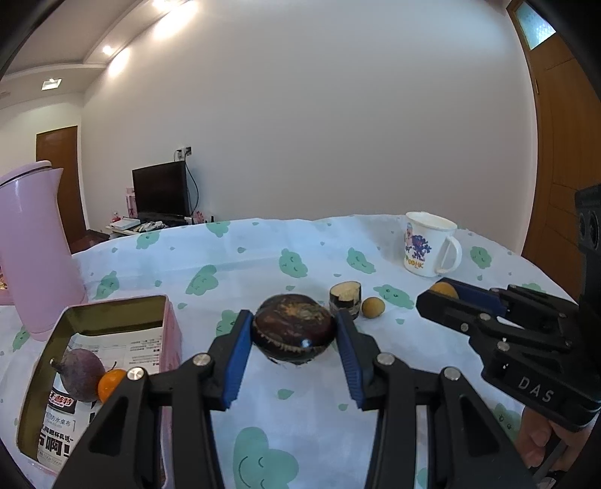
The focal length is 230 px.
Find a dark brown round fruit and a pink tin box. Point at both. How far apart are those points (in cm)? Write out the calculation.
Dark brown round fruit: at (293, 328), depth ≈ 10.3 cm
Pink tin box: at (113, 305), depth ≈ 19.5 cm
Gap in the image plane ≈ 20.4 cm
Depth gap = 19.5 - 10.3 = 9.2 cm
Total distance = √(gap in the image plane² + depth gap²) = √(20.4² + 9.2²) = 22.4 cm
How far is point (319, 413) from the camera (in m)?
0.151
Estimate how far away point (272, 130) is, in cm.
127.7
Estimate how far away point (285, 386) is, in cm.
17.6
